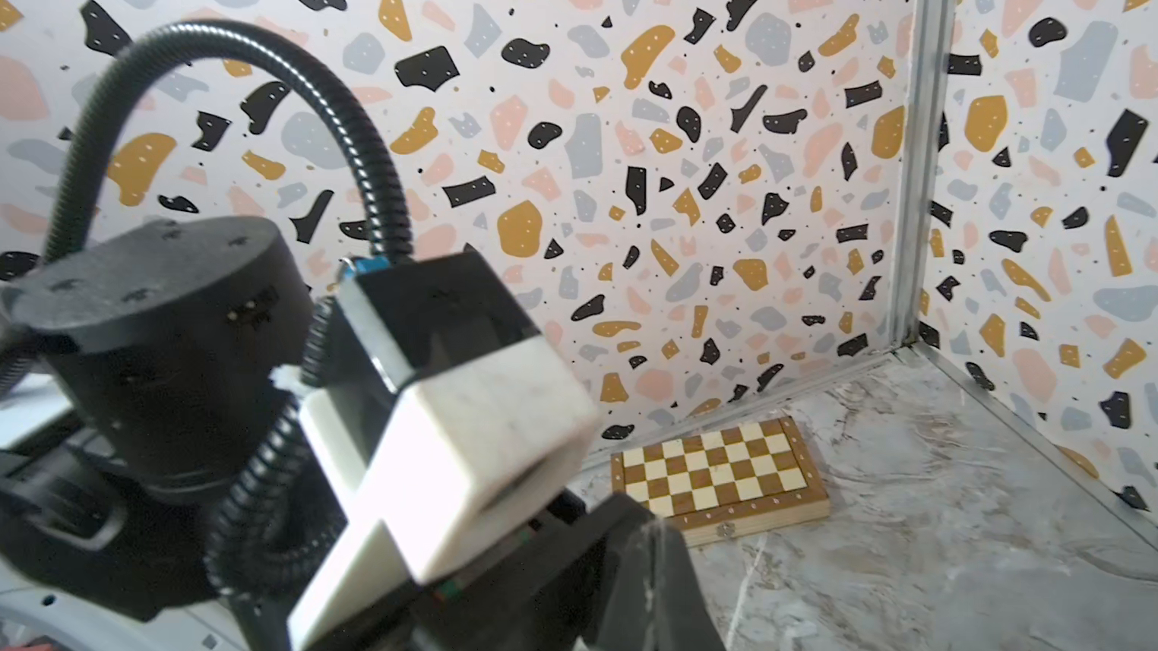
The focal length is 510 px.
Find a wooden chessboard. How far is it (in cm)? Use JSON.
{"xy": [735, 481], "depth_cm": 59.4}
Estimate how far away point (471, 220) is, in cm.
59.1
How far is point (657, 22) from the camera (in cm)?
56.3
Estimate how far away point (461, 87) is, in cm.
53.7
